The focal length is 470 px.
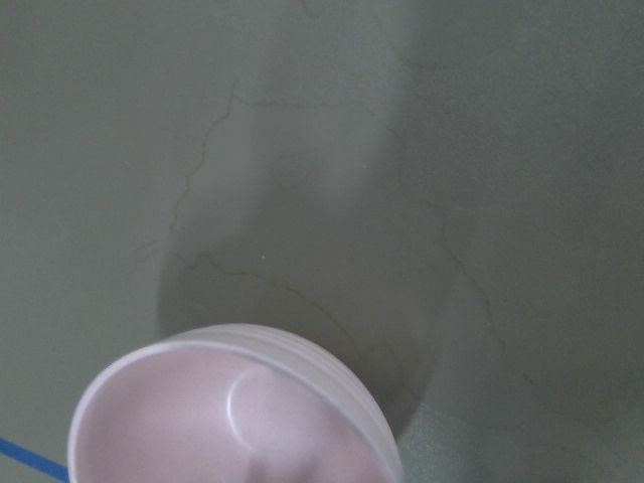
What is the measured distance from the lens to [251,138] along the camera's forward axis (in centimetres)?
17.9

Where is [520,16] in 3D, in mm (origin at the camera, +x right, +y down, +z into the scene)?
(64, -71, 148)

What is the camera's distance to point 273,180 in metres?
0.180

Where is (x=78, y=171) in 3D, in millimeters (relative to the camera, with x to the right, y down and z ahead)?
(-105, -30, 203)

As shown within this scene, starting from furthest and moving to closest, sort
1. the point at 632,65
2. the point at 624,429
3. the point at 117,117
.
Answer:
1. the point at 117,117
2. the point at 624,429
3. the point at 632,65

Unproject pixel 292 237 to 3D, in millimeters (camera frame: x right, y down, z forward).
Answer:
(-11, -1, 183)

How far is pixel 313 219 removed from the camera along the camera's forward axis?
0.588ft

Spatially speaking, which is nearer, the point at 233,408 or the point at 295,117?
the point at 295,117

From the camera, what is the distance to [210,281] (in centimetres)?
19.7

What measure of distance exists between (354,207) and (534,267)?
0.066 m

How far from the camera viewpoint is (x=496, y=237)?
16.3 centimetres

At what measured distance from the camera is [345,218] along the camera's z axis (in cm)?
17.6

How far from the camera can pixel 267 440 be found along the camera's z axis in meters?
0.196

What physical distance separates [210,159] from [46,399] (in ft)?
0.514

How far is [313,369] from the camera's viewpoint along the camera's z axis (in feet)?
0.516

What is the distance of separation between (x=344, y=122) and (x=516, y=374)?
112mm

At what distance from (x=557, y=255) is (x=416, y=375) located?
0.068 metres

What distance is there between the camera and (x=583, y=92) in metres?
0.147

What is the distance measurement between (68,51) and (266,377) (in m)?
0.157

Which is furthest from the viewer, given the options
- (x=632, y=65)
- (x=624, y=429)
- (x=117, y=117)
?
(x=117, y=117)

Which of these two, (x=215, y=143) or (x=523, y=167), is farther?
(x=215, y=143)

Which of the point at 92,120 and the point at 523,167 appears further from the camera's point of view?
the point at 92,120

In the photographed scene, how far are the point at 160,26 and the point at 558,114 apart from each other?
0.148m
